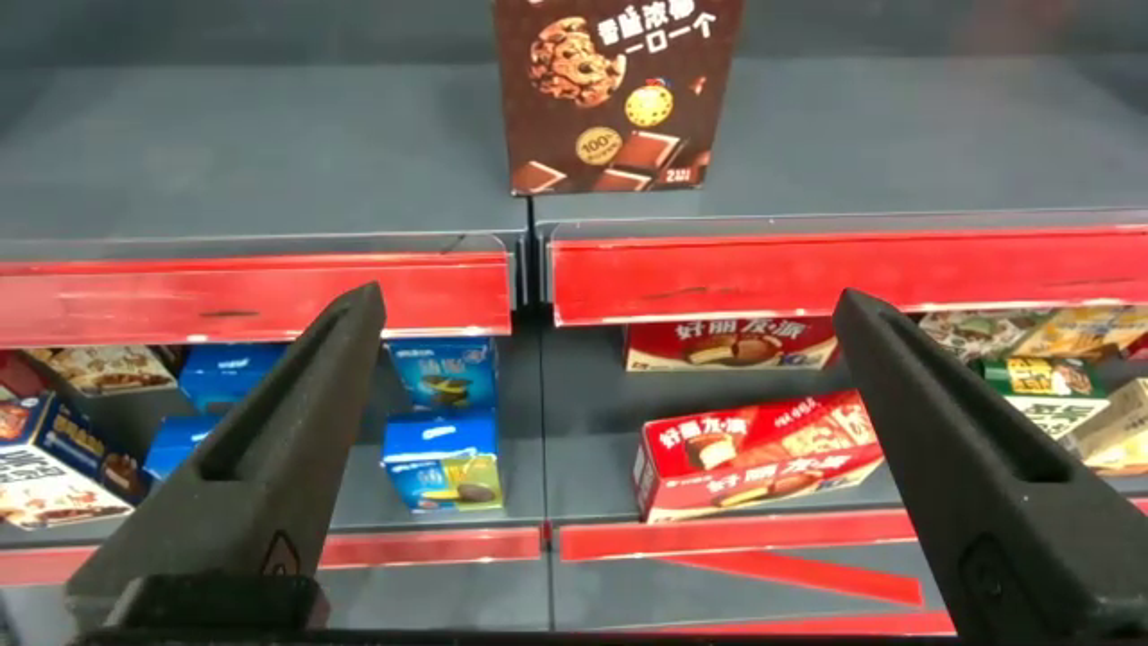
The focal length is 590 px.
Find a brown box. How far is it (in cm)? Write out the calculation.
Position in the image: (617, 90)
Opposite edges: (503, 97), (723, 97)
Span in pixels = 723 - 503 = 220 px
Real span ~ 9.6 cm
Distance from the camera = focal length * real span / span in pixels = 590 * 9.6 / 220 = 25.7 cm
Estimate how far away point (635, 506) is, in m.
0.606
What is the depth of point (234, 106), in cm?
31.6
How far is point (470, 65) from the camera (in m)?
0.345
